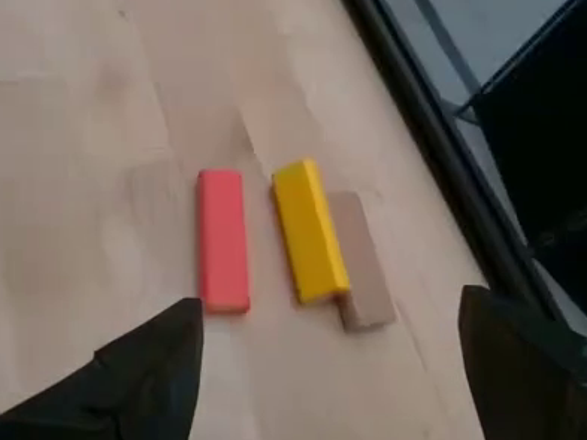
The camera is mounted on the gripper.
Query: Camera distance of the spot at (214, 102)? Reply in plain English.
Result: It's 0.290 metres away.
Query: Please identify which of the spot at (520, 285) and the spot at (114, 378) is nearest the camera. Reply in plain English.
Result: The spot at (114, 378) is nearer.
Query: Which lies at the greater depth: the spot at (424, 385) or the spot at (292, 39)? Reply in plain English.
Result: The spot at (292, 39) is further away.
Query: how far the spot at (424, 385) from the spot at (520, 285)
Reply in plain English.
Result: Just about 0.082 metres.
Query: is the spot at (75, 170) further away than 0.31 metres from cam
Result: no
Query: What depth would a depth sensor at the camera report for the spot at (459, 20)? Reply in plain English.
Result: Looks like 1.874 metres.
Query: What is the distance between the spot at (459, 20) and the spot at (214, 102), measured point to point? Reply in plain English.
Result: About 1.845 metres.
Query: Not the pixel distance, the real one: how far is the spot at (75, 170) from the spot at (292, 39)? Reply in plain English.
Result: About 0.176 metres.
